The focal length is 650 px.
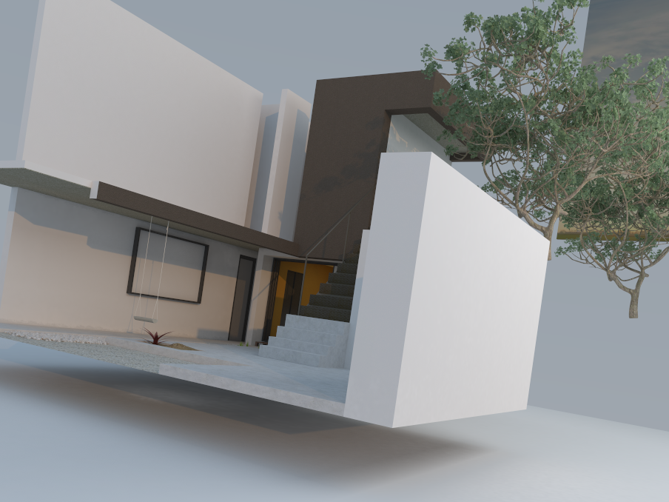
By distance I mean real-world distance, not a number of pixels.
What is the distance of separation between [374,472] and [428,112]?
8368 mm

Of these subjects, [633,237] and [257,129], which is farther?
[633,237]

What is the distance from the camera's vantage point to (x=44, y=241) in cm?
1099

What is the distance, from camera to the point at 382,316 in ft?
18.4

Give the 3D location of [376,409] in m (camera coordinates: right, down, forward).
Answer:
(0.36, 1.35, 5.50)

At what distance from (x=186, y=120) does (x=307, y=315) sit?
5187 mm

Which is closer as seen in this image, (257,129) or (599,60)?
(257,129)

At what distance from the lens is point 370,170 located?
13215 mm

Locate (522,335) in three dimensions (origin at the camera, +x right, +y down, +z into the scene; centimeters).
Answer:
(243, 109, 842)

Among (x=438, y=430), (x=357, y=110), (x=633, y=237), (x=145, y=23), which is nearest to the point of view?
(x=438, y=430)

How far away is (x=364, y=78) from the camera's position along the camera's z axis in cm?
1366

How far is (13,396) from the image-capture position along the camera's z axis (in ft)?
25.7

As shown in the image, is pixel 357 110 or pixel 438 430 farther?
pixel 357 110

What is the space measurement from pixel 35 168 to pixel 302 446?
517 cm

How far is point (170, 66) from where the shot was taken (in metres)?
13.2

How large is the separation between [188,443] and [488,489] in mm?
3103

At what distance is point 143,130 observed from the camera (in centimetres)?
1270

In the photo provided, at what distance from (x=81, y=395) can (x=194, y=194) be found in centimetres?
617

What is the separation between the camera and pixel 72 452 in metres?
5.55

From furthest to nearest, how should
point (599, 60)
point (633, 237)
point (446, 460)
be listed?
point (599, 60) > point (633, 237) > point (446, 460)

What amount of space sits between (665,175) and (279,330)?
9949 mm

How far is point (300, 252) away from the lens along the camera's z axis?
45.2ft

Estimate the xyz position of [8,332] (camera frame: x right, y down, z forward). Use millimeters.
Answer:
(-4563, 1132, 9055)
